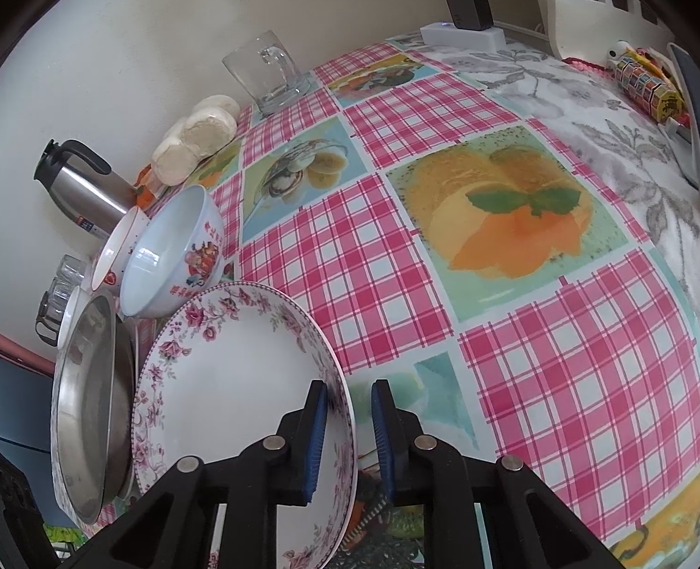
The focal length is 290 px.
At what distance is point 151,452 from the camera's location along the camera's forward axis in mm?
142

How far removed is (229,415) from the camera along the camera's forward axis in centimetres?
14.6

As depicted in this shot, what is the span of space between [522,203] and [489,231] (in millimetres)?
30

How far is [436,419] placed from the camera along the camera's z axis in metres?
0.107

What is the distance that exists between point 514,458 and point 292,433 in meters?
0.070

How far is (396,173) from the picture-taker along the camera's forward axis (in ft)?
0.593

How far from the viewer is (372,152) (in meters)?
0.204

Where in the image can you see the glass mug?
(269, 74)

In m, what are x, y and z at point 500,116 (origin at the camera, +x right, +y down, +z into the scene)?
(0.116, -0.135, 0.172)

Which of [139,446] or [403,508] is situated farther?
[139,446]

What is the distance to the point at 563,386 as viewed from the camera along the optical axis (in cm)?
8.9

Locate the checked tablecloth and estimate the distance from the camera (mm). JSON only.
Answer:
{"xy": [367, 264], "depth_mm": 158}

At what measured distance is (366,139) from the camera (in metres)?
0.216

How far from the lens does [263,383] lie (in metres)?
0.146

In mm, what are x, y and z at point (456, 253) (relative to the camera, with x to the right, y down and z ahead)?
(54, -17, 139)

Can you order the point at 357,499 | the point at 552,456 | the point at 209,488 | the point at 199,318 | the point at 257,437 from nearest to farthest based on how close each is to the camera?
the point at 209,488, the point at 552,456, the point at 357,499, the point at 257,437, the point at 199,318

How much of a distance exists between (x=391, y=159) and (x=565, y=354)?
0.164 m

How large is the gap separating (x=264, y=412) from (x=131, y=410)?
0.119 metres

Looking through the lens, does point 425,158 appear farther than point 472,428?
Yes
